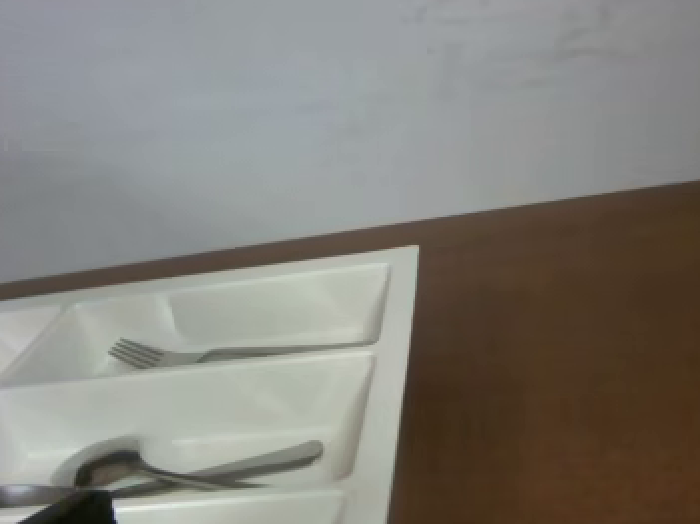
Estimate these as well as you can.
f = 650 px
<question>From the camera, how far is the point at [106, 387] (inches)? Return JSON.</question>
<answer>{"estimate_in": 16.0}</answer>
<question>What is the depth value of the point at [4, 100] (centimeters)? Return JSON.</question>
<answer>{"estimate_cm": 64.2}</answer>
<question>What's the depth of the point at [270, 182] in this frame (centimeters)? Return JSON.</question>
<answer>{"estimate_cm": 64.7}</answer>
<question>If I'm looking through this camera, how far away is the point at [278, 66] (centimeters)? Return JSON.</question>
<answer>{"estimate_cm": 59.8}</answer>
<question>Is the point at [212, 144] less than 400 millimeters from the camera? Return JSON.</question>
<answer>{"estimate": false}</answer>
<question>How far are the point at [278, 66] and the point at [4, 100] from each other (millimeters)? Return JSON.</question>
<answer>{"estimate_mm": 260}</answer>
